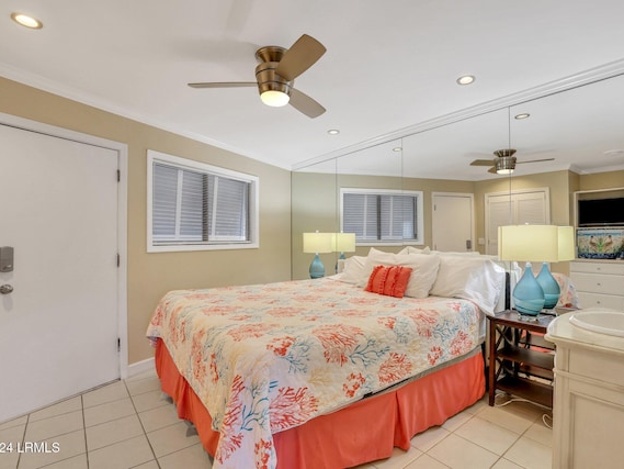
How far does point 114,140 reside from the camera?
2.92 m

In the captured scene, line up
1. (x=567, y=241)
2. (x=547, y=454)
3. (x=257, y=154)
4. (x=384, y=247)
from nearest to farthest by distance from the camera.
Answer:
(x=547, y=454) < (x=567, y=241) < (x=384, y=247) < (x=257, y=154)

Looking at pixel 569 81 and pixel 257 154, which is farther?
pixel 257 154

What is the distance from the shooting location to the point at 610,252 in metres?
2.13

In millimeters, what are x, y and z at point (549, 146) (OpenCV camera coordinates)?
(1992, -733, 2446)

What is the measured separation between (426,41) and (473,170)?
1.47 m

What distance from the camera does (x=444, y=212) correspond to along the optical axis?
3.11 m

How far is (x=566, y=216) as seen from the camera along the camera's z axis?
7.53 ft

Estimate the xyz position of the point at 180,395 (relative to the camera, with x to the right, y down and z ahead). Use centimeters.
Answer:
(-91, 112, 213)

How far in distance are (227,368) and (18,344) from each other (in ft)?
6.74

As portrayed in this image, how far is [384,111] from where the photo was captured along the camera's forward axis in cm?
291

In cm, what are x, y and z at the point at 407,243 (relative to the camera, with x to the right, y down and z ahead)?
(107, 10, 332)

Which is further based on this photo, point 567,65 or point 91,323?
point 91,323

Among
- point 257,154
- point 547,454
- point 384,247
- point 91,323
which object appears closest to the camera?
point 547,454

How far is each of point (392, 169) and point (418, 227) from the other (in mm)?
766

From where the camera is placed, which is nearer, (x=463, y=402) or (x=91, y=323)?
(x=463, y=402)

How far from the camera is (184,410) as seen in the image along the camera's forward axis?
2118 mm

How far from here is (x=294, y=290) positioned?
114 inches

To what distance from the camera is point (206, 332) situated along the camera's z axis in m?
1.74

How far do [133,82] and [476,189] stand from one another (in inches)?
124

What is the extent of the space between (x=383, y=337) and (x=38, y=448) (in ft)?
7.46

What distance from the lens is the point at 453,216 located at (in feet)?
10.0

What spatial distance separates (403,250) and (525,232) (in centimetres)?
126
